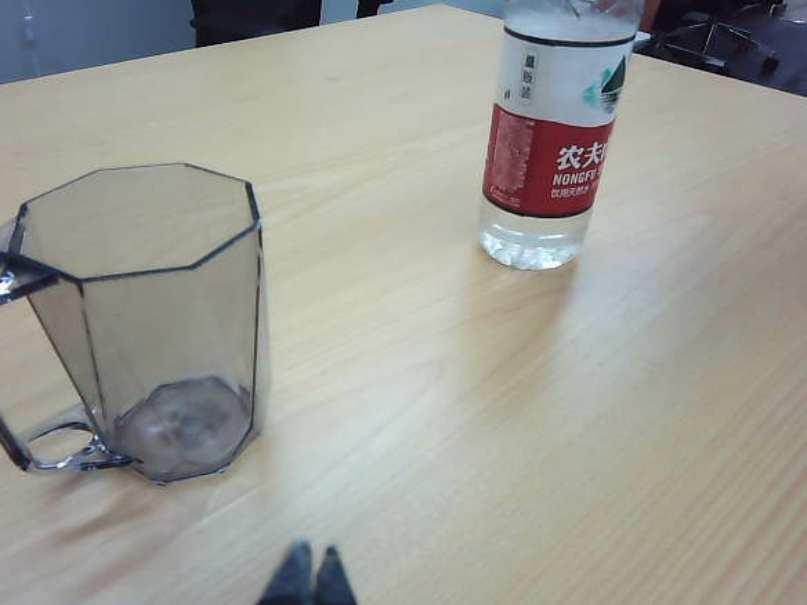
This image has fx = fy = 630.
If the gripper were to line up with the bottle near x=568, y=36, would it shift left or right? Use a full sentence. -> Measured against the claw, the bottle near x=568, y=36 lies right.
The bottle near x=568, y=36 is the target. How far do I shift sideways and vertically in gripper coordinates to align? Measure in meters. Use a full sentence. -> To center the bottle near x=568, y=36 on the tool axis, the gripper moves 0.096 m to the right and 0.052 m up.
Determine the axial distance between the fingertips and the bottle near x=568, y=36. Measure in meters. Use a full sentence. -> Projected onto the approach axis, the distance from the fingertips to the bottle near x=568, y=36 comes to 0.256 m.
